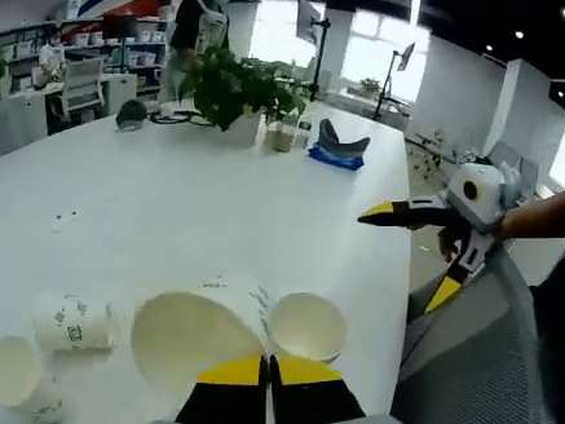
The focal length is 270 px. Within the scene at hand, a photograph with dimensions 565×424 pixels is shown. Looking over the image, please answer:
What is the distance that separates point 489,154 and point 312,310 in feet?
11.459

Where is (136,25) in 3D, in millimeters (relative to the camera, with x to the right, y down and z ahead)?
(-2096, -2834, 2938)

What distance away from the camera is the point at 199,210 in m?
0.509

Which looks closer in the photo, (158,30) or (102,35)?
(102,35)

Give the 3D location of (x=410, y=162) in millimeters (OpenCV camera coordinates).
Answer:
(2085, -823, 4070)

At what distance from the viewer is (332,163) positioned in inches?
32.87

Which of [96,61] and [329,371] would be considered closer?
[329,371]

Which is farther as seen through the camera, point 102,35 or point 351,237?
point 102,35

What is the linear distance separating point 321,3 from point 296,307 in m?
6.353

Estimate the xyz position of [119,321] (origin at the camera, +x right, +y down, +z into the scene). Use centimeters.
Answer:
(-19.9, 13.3, 27.4)

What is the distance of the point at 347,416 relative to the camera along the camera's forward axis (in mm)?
60

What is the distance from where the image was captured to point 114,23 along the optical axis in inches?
100.55

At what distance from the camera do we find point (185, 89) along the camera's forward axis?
28.37 inches

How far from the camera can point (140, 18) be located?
4.068 m

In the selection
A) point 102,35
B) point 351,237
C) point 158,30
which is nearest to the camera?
point 351,237

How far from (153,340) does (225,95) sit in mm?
722

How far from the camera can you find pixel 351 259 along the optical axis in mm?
466

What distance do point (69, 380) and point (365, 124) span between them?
175.9cm

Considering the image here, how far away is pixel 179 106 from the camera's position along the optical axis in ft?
3.849

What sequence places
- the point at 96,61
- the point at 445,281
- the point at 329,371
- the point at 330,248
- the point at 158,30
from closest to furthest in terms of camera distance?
the point at 329,371
the point at 445,281
the point at 330,248
the point at 96,61
the point at 158,30

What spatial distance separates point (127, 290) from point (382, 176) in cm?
79.2

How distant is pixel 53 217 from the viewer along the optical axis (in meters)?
0.395

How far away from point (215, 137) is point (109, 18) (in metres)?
3.513
